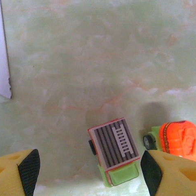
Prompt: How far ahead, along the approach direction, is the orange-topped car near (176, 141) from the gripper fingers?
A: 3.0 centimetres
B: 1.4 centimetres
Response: B: 1.4 centimetres

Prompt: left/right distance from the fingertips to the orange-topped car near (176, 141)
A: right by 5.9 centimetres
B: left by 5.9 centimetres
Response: A: right by 5.9 centimetres

